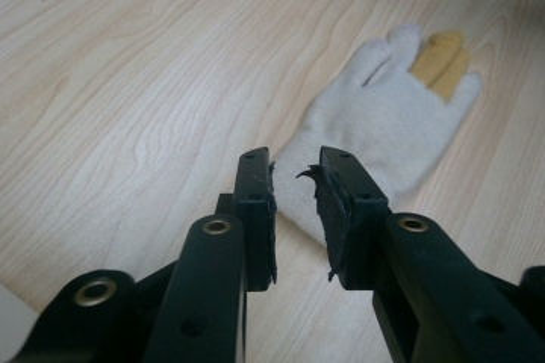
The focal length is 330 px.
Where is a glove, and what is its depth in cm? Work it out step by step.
Pixel: (386, 112)
Opposite edges: (327, 86), (429, 171)
Apparent span = √((429 − 327)² + (171 − 86)²) = 133 px
True span ≈ 8.8 cm
Depth = focal length × true span ÷ apparent span = 330 × 8.8 ÷ 133 = 21.8 cm
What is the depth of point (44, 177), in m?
0.190
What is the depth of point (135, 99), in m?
0.216
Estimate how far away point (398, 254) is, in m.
0.068
